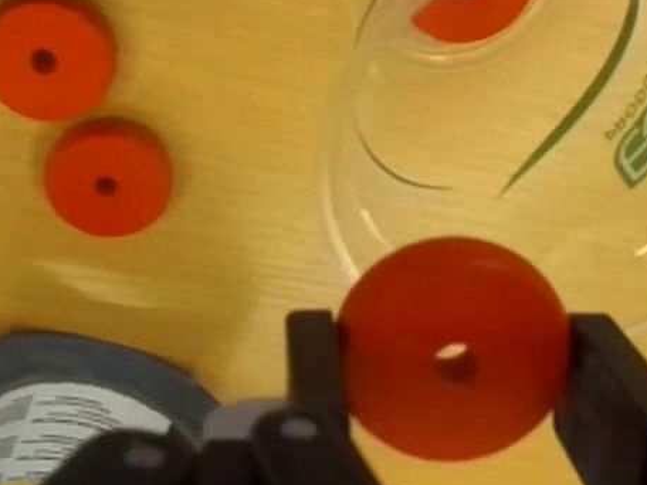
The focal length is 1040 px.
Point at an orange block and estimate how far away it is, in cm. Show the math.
Location: (451, 400)
Endpoints: (446, 238), (467, 461)
Size in pixels = sqrt((467 - 446)**2 + (461 - 238)**2) = 224 px
Physical size ~ 3.6 cm
Distance from the camera = focal length * physical size / size in pixels = 1040 * 3.6 / 224 = 16.7 cm
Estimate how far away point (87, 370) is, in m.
0.337
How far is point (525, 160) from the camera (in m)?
0.321
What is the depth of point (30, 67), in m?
0.281
